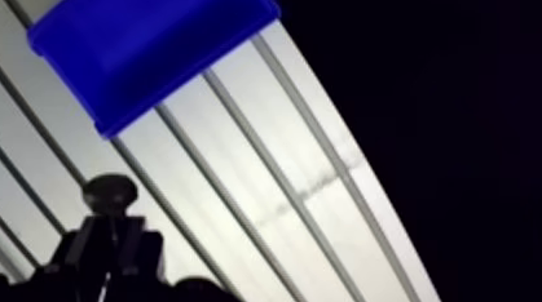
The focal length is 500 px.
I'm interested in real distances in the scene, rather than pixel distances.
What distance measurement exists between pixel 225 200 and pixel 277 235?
0.058 m

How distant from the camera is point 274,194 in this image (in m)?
0.445

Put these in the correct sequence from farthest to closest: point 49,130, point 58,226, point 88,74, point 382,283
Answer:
point 382,283, point 58,226, point 49,130, point 88,74

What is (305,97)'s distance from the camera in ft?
1.390

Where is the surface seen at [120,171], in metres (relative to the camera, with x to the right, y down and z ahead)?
(-0.133, 0.017, 0.427)

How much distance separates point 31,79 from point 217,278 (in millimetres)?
257

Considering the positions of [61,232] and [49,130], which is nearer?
[49,130]

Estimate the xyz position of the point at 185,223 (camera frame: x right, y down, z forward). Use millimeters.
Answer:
(-78, 67, 446)

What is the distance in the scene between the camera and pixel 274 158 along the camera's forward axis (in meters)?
0.436

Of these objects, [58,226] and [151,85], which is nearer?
[151,85]

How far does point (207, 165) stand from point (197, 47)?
0.107 m

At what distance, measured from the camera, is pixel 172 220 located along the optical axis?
450mm

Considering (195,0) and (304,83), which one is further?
(304,83)

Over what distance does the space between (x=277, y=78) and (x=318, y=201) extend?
11.9 centimetres

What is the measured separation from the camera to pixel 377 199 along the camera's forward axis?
457mm

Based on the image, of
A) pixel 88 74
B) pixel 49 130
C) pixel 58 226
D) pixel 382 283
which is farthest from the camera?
pixel 382 283

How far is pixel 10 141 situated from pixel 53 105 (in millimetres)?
56

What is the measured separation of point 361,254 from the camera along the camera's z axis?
1.547 feet

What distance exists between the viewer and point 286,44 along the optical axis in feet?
1.346

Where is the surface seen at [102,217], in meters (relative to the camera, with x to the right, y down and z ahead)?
(-0.056, 0.022, 0.158)

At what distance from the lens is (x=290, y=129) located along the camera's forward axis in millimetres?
430

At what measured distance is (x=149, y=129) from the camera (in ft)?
1.372

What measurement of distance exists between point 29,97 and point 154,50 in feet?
0.398
